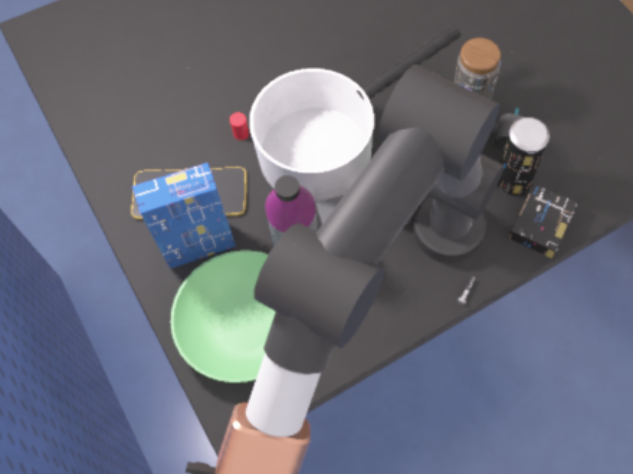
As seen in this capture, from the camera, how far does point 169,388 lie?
196.3cm

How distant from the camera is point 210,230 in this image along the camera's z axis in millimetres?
1088

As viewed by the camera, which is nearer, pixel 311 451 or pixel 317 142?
pixel 317 142

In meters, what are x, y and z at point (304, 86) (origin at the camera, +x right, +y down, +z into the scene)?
(-0.018, -0.220, 1.193)

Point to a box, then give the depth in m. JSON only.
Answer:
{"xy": [543, 220], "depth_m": 1.120}

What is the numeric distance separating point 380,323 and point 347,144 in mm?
283

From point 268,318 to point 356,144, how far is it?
0.969ft

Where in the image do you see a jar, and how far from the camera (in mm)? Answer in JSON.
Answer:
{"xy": [478, 66], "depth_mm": 1108}

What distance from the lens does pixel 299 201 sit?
3.330ft

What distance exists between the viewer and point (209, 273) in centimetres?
111.4

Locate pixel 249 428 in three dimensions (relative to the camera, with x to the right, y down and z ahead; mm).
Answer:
(-57, 167, 727)

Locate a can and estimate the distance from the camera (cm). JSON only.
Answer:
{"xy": [522, 155], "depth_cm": 106.4}

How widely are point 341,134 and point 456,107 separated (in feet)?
1.780

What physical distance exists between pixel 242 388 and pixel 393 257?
0.269 metres

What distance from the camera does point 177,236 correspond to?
107.1 cm

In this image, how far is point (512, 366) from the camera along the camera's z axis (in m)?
1.938

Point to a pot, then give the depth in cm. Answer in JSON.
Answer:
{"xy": [325, 122], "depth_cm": 123.0}

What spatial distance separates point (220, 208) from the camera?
3.434 ft

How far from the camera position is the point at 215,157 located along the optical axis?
3.996ft
